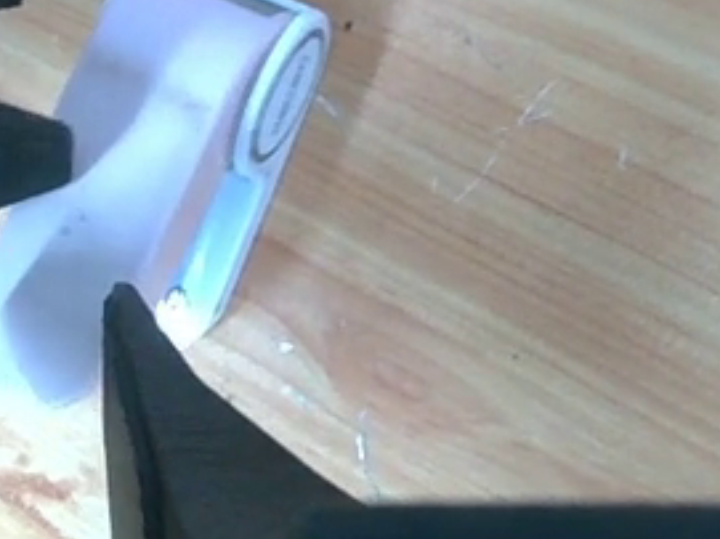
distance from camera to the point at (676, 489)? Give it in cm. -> 18cm.
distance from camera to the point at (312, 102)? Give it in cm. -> 18cm.
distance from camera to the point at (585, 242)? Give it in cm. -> 17cm.
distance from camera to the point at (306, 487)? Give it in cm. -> 8cm.
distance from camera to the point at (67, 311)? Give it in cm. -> 15cm.
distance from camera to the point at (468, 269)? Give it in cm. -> 18cm.
